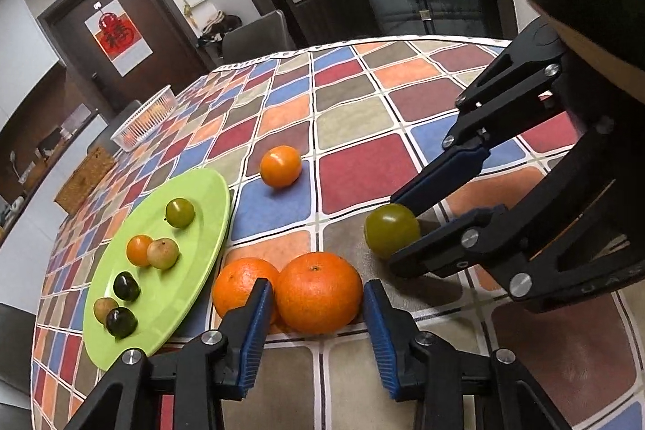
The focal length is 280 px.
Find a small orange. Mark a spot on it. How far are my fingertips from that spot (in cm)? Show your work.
Where the fingertips would meet: pixel (316, 288), depth ≈ 13.1 cm
Small orange: pixel (281, 165), depth ≈ 20.4 cm
Ahead = object depth - fingertip depth = 20.4 - 13.1 = 7.3 cm
Right of the fingertips ≈ -2.6 cm
Down from the fingertips ≈ -7.2 cm
Total distance = √(ahead² + right² + down²) = √(7.3² + (-2.6)² + (-7.2)²) = 10.6 cm
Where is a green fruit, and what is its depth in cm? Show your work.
Location: (391, 231)
Edges: (366, 244), (412, 213)
Span in the image = √((412 - 366)² + (244 - 213)²) = 55 px
Physical span ≈ 2.6 cm
Depth = focal length · physical span / span in the image = 280 · 2.6 / 55 = 13.2 cm
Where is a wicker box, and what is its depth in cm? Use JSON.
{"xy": [86, 180], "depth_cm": 67.3}
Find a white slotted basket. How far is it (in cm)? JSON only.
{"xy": [145, 119], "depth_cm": 65.4}
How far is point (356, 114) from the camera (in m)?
0.250
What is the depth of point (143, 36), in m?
1.599
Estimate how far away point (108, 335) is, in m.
0.180
